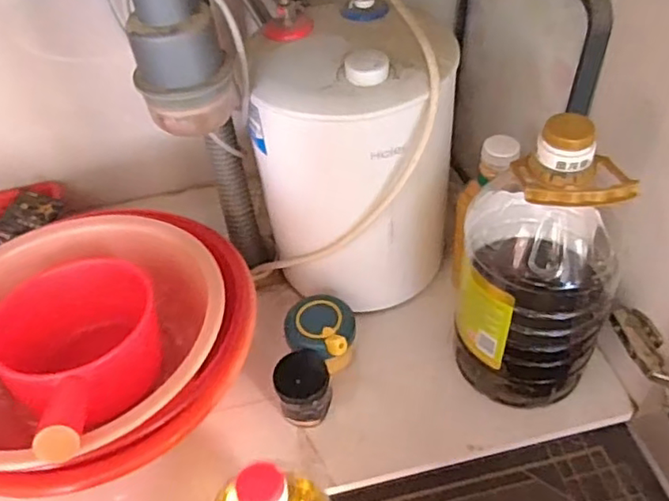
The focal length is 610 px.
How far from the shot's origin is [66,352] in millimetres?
755

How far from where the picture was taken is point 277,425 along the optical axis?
727mm

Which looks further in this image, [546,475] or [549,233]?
[546,475]

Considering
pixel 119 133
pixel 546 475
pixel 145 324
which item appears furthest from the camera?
pixel 119 133

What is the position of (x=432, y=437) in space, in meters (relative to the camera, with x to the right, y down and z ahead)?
(0.114, 0.216, 0.713)

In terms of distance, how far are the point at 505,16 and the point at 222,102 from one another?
0.396 meters

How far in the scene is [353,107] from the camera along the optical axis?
59.7cm

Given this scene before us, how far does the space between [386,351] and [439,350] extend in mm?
70

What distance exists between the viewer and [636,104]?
0.575 meters

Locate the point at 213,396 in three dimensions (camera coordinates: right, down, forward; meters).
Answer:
(-0.124, 0.149, 0.630)

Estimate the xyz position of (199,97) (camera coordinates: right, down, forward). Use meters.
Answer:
(-0.118, -0.135, 0.530)

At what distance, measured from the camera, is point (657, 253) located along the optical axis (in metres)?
0.594

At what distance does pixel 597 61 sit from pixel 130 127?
2.402ft

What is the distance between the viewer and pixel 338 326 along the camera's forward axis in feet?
2.386

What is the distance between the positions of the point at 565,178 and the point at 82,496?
0.677 metres

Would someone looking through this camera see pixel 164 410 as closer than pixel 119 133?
Yes

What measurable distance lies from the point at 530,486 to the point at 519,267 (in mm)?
315

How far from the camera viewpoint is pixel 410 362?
810mm

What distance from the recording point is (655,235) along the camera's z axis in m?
0.594

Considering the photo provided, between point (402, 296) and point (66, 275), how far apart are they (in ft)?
1.395

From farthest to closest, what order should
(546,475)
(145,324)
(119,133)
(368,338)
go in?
(119,133) → (368,338) → (546,475) → (145,324)

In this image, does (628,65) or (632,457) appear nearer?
(628,65)

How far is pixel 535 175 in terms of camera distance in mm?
532
